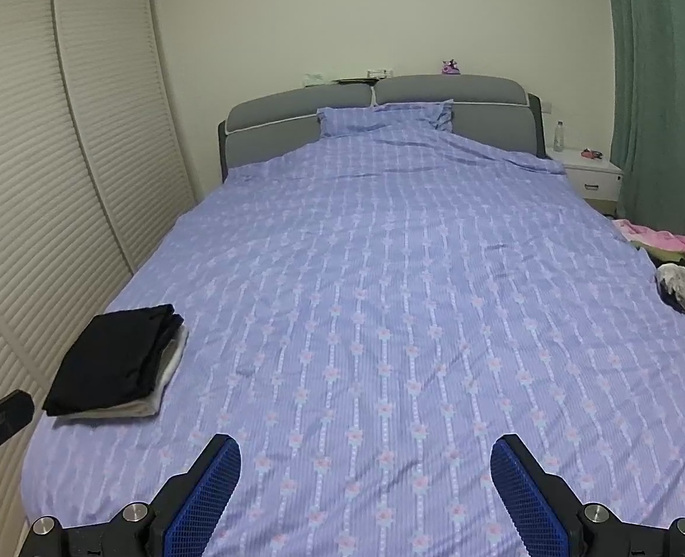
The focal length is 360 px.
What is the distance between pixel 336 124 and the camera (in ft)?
5.78

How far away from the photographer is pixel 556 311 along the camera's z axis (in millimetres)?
626

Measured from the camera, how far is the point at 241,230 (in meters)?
1.16

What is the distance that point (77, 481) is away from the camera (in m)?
0.46

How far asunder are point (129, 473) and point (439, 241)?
0.84 metres

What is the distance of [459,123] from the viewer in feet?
5.55

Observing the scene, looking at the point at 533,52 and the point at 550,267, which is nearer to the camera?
the point at 550,267

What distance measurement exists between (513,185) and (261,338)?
108.0 cm

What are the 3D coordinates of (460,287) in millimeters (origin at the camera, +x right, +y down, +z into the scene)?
(245, 14, 726)

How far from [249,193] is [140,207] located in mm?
883

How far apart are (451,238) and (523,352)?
1.319ft

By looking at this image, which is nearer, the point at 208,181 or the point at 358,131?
the point at 358,131

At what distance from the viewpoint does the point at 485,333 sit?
61.1cm

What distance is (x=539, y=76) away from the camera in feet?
5.64

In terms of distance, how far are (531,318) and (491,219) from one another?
42.7 centimetres

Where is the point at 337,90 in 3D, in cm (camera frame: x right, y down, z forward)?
(-4.4, -106.8, 185.1)

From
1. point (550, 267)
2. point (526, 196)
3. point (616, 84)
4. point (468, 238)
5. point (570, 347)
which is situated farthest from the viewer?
point (616, 84)

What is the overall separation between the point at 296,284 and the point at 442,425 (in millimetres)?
466

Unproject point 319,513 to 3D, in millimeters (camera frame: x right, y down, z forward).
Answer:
(-34, 299, 395)

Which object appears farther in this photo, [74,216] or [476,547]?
[74,216]

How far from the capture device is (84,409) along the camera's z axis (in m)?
0.56

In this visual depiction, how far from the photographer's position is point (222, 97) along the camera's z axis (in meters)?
2.11

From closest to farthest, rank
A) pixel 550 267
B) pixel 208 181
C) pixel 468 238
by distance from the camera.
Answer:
1. pixel 550 267
2. pixel 468 238
3. pixel 208 181
